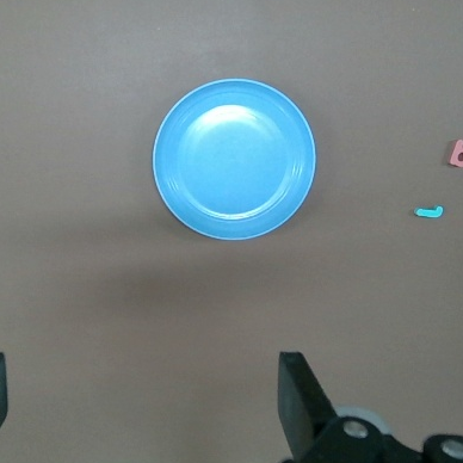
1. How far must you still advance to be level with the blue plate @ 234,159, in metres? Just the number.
0.421
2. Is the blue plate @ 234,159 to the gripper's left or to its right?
right
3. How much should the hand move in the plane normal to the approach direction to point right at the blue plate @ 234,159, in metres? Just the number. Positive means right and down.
(0.086, -0.061)
